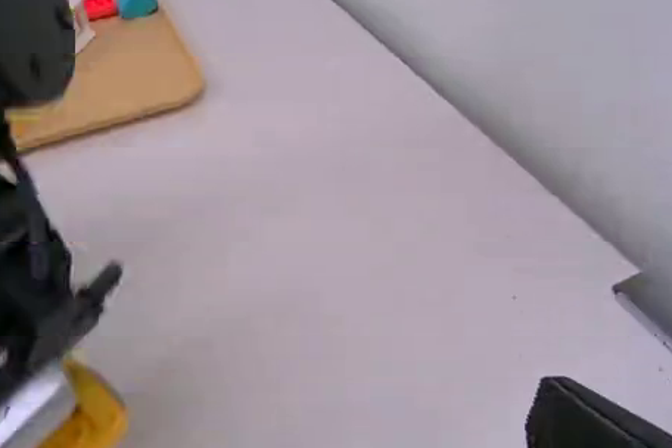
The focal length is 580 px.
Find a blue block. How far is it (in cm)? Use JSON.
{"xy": [136, 2], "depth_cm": 62.9}
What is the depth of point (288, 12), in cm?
63.2
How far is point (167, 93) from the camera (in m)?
0.54
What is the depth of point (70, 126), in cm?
51.1
